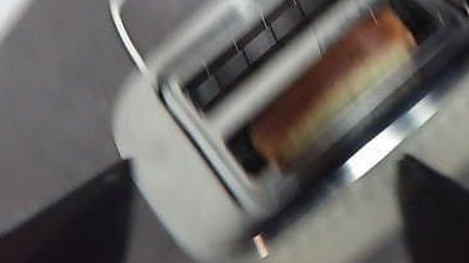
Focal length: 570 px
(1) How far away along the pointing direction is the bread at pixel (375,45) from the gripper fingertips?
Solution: 0.20m.
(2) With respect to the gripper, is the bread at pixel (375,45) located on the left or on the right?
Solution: Right.
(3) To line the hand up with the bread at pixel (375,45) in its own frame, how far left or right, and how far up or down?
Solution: 0.06m right, 0.04m down.
